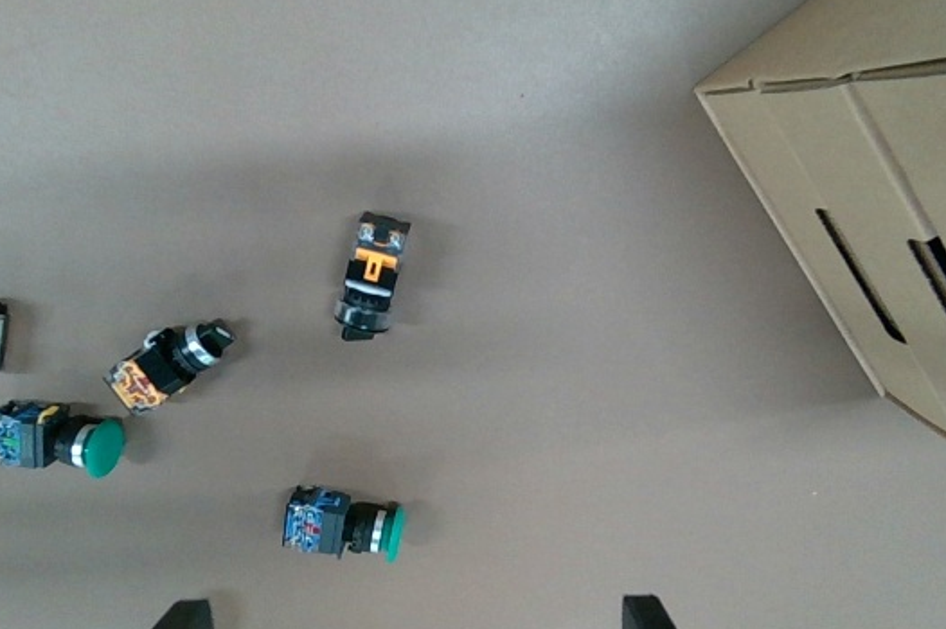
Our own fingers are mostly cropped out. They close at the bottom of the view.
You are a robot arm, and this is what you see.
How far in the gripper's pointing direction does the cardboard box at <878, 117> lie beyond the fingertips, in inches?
3.6 in.
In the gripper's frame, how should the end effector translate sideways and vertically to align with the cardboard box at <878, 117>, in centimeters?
Right 15.6 cm, then up 13.3 cm.
